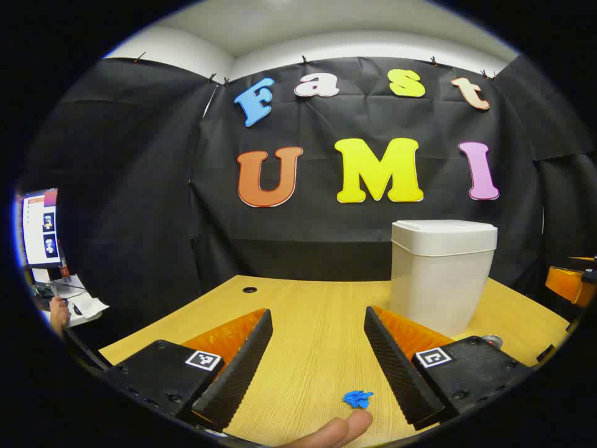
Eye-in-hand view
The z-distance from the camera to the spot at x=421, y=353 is 5.6 centimetres.
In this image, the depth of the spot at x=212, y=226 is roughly 82.9 centimetres.
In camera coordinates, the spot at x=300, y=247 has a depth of 73.7 centimetres.
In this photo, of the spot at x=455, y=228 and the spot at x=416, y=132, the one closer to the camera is the spot at x=455, y=228.
